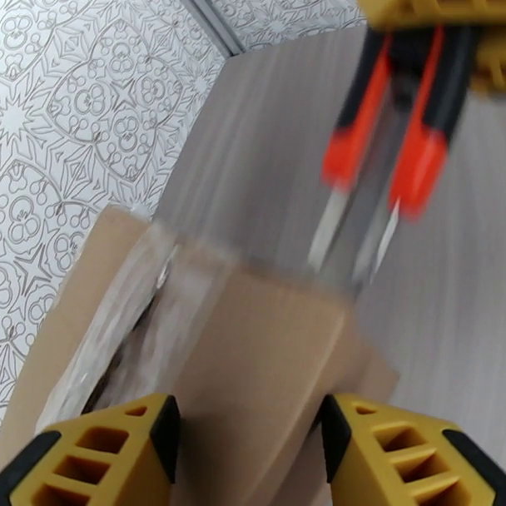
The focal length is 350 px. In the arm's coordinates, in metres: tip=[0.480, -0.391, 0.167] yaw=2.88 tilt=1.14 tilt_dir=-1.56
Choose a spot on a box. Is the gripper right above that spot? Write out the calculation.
Box: pixel (250, 344)
Spot straight below the gripper: (254, 413)
Error right in the image ≈ 0.005 m
Error up in the image ≈ 0.018 m
Image right, in the arm's axes = (cos(yaw), sin(yaw)) = (cos(2.88), sin(2.88)) = (-0.966, 0.259)
Image up, in the arm's axes = (-sin(yaw), cos(yaw)) = (-0.259, -0.966)
Move = error right · image right + error up · image up = 0.005 · (-0.966, 0.259) + 0.018 · (-0.259, -0.966) = (-0.009, -0.016) m
Goal = tip + move = (0.480, -0.391) + (-0.009, -0.016) = (0.471, -0.407) m
Length of the move = √((-0.009)² + (-0.016)²) = 0.018 m
Lined up (within 0.02 m)? 0.018 < 0.02, so yes
